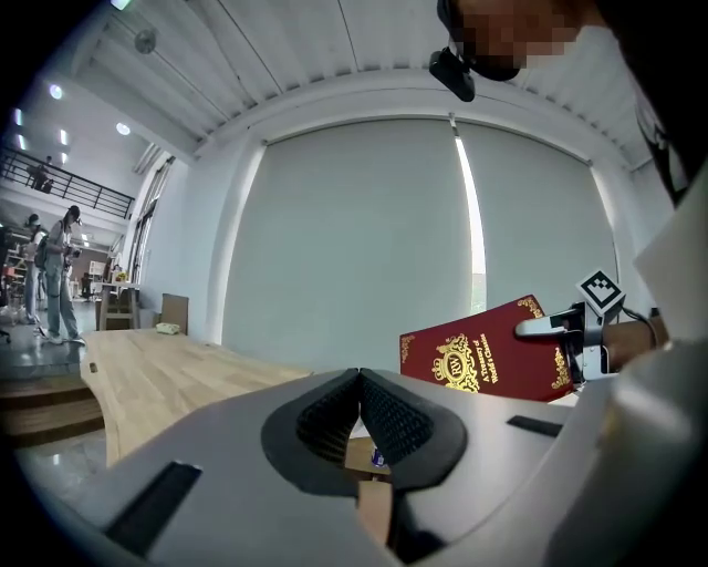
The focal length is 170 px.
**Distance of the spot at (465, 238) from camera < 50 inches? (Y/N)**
Y

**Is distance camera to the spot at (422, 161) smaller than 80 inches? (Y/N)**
Y

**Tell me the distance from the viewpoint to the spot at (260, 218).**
45.5 inches

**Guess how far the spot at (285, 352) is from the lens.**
40.3 inches

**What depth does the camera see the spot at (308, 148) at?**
44.9 inches

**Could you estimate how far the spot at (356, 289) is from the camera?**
38.3 inches

